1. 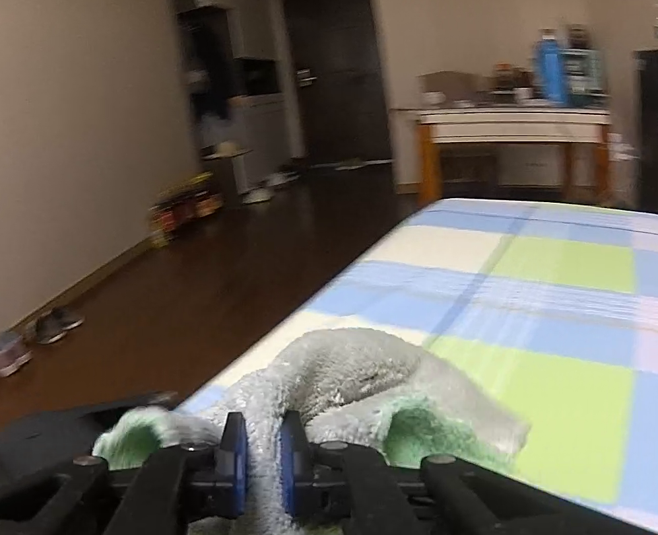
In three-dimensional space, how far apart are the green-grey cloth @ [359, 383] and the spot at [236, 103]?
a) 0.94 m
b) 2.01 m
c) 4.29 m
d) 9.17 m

c

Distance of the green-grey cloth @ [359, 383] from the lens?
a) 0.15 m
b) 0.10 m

a

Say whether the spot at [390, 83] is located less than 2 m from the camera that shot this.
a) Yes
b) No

b

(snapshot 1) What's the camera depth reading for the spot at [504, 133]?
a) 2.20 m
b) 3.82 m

a

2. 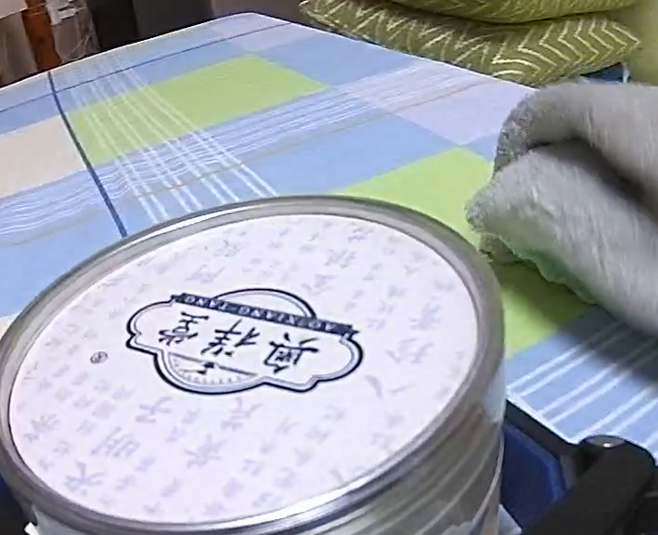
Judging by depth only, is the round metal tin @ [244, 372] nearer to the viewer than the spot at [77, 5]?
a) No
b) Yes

b

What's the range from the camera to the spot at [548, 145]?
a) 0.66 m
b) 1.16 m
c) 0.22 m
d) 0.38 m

c

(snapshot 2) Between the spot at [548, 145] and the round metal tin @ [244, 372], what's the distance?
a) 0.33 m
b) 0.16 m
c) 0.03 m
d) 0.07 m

b

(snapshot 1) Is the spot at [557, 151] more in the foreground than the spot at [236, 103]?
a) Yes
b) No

a

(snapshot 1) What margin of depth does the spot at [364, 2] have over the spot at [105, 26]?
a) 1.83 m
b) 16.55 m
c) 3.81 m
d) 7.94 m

a

